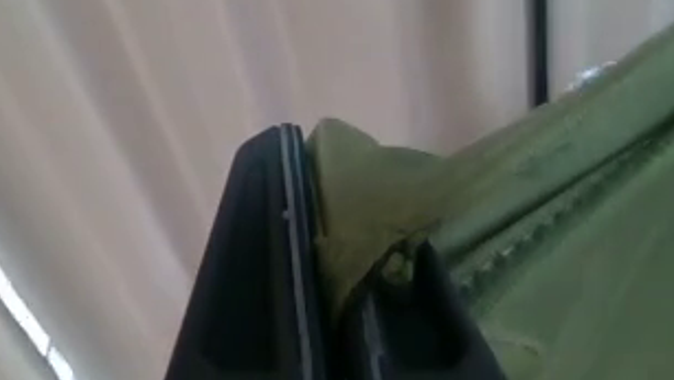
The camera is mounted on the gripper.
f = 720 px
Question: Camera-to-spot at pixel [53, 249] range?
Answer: 90.0 cm.

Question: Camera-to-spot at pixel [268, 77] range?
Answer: 93.3 cm.

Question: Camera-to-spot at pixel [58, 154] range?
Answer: 84.1 cm.

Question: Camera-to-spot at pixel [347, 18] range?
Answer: 95.7 cm.

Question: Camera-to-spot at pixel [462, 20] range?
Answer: 105.9 cm.

